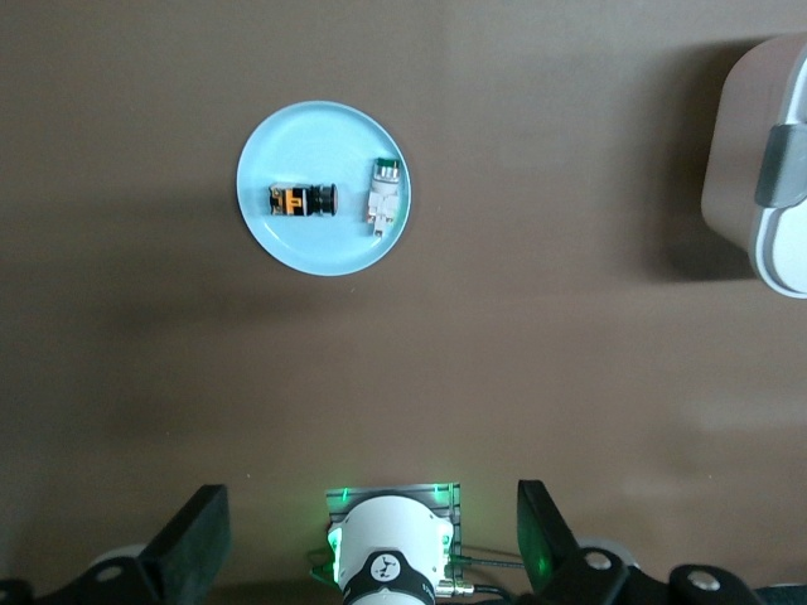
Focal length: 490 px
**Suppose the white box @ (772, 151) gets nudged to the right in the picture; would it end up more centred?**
No.

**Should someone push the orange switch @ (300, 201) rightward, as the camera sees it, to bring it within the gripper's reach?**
Yes.

